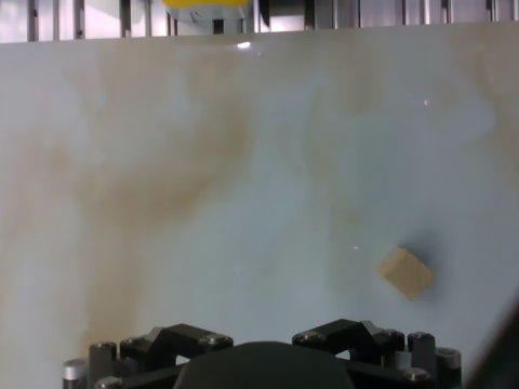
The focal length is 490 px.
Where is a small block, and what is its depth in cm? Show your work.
Pixel: (401, 269)
Edge pixels: (388, 257), (423, 289)
Span in the image = sqrt((423 - 388)^2 + (289 - 257)^2) = 47 px
True span: about 3.8 cm
Distance = focal length * true span / span in the image = 490 * 3.8 / 47 = 39.6 cm
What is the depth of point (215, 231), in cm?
42.3
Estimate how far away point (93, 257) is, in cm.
42.1
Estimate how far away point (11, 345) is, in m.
0.42
